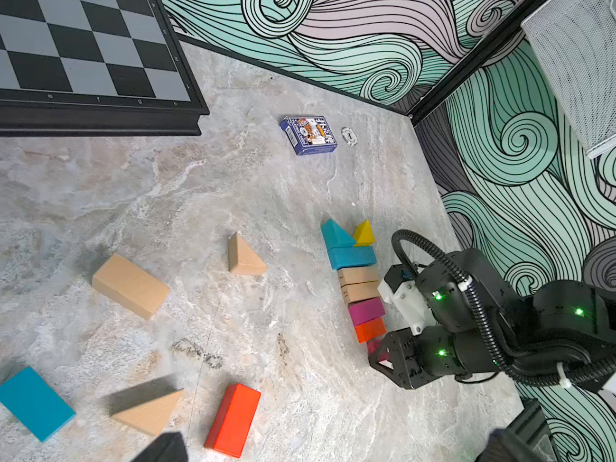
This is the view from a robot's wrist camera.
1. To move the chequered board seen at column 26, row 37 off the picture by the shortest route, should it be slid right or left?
left
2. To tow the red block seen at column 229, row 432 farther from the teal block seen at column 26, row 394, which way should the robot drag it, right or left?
right
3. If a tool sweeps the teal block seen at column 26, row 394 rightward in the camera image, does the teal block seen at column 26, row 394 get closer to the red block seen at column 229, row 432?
yes
